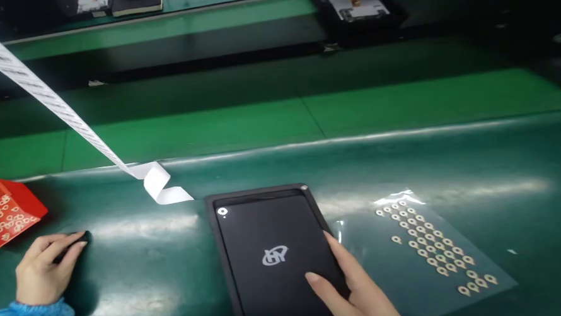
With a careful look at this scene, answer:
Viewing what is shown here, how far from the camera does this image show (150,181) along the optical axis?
0.25 meters

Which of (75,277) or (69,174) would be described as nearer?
(75,277)

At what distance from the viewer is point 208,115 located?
0.40m

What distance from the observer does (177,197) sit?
271mm

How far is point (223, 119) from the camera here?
15.87 inches

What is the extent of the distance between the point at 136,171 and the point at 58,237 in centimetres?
17.6

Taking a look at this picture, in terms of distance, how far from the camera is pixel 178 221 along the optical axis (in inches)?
10.94

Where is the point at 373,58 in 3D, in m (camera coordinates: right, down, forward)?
(0.175, -0.277, 0.569)

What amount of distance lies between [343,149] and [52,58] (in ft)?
2.71

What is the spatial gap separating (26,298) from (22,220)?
0.16 meters

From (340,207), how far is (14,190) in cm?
51.8

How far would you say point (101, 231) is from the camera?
0.745 ft

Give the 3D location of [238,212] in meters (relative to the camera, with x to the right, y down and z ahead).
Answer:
(-0.054, 0.104, 0.288)

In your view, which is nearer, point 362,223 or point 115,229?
point 115,229

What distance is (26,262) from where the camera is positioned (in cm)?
13.8

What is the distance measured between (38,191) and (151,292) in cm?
30.4

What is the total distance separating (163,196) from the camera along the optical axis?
0.857ft

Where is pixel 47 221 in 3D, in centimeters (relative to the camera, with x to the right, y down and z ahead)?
(-36.6, 14.2, 20.2)

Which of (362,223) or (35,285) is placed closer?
(35,285)

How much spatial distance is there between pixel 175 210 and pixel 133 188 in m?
0.09

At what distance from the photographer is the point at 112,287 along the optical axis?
0.20 meters
